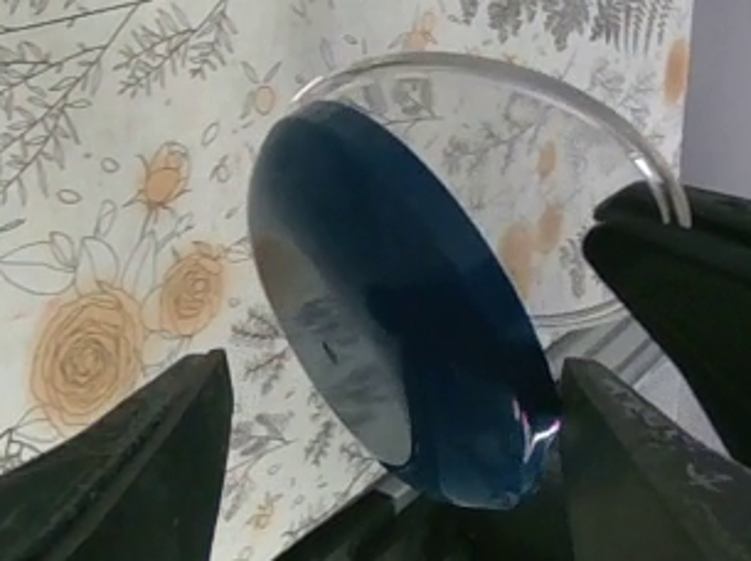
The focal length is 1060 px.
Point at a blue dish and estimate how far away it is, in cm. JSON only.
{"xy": [395, 303], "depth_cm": 15.6}
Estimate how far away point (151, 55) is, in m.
0.293
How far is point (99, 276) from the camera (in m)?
0.291
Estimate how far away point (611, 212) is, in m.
0.185
